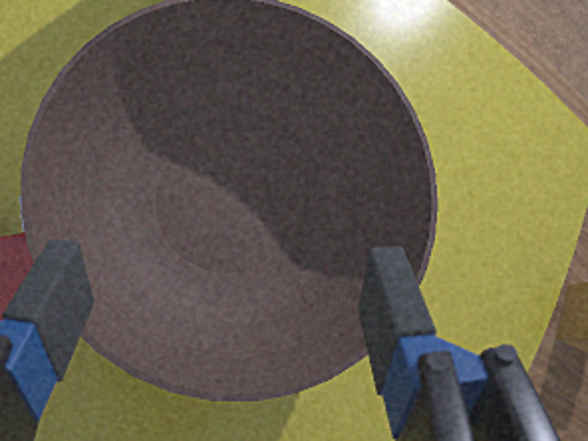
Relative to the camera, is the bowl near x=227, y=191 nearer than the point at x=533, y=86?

Yes.

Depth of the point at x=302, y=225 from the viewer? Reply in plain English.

Somewhere near 0.220 meters.

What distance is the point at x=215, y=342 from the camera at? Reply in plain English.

The point at x=215, y=342 sits about 0.183 meters away.

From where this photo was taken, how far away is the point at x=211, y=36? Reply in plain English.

About 0.194 meters.

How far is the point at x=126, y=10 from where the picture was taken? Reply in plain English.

That's 0.221 meters.

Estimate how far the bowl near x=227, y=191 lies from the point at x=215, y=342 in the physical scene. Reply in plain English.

It comes to 0.072 meters.

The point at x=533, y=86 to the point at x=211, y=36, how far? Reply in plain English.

I get 0.234 meters.

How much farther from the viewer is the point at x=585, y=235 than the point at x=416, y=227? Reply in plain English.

Something like 0.089 meters.

